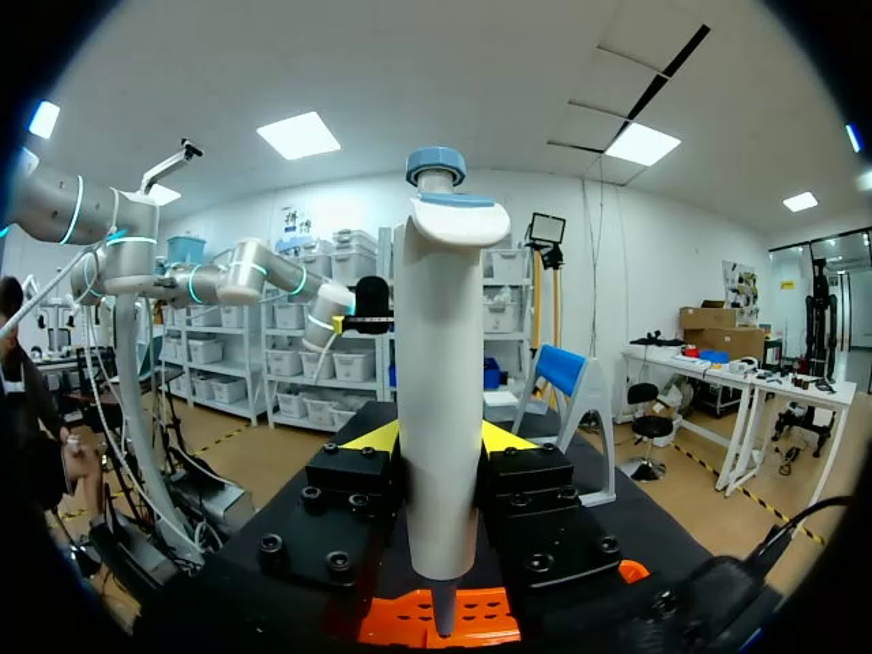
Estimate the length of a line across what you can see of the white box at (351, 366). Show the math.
True size ≈ 33.7 cm
Edges: (334, 366), (374, 366)
Apparent size = 374 - 334 = 40 px
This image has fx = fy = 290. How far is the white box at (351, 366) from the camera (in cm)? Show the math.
Distance from the camera = focal length * true size / apparent size = 290 * 33.7 / 40 = 244.3 cm
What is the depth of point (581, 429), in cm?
239.1
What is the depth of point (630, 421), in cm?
240.3
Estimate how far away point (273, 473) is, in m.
1.54
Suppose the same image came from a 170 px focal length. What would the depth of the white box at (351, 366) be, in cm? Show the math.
Distance from the camera = focal length * true size / apparent size = 170 * 33.7 / 40 = 143.2 cm
